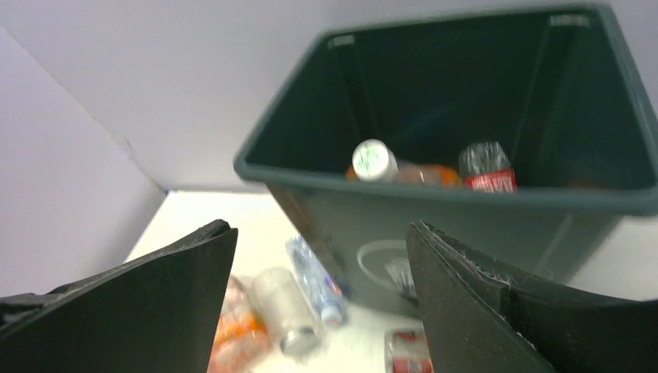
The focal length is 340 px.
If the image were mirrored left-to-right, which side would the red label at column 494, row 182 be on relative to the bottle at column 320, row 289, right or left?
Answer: Left.
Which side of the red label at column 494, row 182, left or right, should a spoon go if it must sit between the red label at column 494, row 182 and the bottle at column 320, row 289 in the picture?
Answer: Left.
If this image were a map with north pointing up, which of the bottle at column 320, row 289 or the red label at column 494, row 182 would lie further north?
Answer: The red label.
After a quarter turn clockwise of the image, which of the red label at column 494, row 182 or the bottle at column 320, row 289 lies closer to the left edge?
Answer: The bottle.
